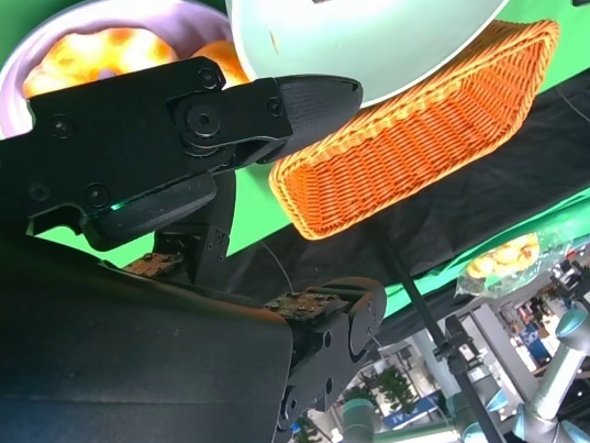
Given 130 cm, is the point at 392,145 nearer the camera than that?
Yes.
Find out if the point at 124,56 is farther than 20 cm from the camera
Yes.
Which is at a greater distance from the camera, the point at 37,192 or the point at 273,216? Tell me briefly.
Farther: the point at 273,216
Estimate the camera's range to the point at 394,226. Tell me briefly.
Estimated at 96.8 cm.
